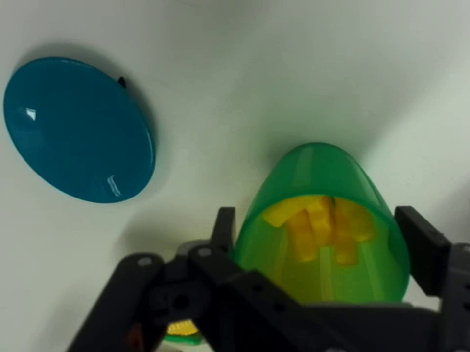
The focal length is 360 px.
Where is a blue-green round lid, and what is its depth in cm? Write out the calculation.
Pixel: (78, 129)
Endpoints: (3, 100), (155, 159)
Size in pixels = sqrt((155 - 3)^2 + (159 - 100)^2) = 163 px
Actual size: about 9.6 cm
Depth = focal length * actual size / size in pixels = 360 * 9.6 / 163 = 21.2 cm
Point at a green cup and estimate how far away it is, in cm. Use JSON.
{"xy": [320, 168], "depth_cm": 16.2}
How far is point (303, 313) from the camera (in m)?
0.083
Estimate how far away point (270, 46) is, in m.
0.179
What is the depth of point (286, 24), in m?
0.173
